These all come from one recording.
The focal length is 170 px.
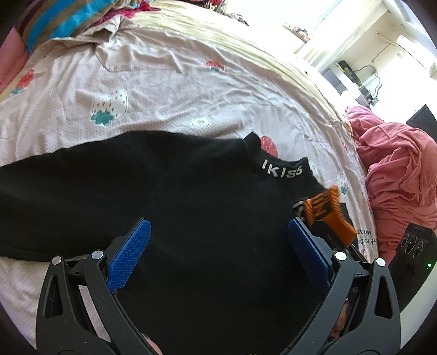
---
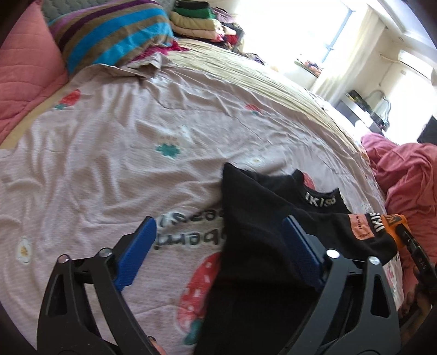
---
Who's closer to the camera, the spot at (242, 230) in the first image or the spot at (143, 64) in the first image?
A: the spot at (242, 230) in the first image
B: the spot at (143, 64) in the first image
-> A
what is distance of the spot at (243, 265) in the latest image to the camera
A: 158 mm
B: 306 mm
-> A
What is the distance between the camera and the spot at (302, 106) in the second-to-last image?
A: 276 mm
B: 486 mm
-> B
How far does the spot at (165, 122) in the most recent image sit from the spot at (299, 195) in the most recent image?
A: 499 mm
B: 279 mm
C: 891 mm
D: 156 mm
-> B
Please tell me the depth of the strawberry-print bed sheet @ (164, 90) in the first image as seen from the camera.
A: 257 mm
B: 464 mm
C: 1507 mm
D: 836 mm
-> A
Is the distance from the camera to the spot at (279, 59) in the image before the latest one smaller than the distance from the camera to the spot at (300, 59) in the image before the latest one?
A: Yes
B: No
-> A
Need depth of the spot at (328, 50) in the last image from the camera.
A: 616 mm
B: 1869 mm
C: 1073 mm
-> B
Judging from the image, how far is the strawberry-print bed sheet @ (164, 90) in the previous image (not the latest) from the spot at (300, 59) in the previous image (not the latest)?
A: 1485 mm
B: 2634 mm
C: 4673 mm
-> A
